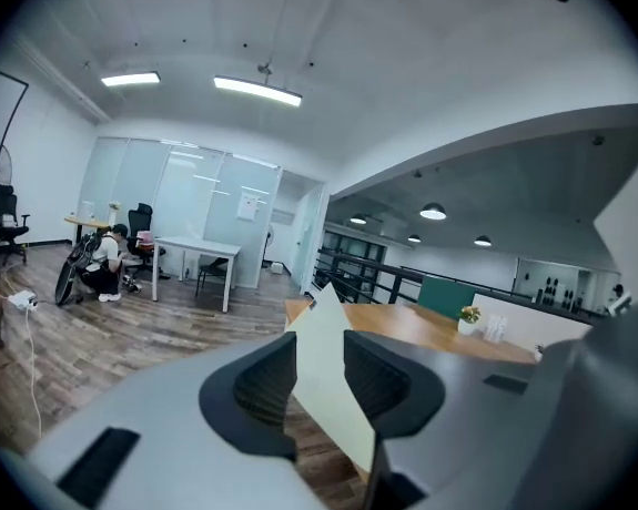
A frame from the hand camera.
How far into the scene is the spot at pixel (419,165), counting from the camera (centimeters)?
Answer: Approximately 153.3 cm.
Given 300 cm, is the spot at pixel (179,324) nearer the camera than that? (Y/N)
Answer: Y
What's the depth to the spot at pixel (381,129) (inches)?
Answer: 80.8 in.
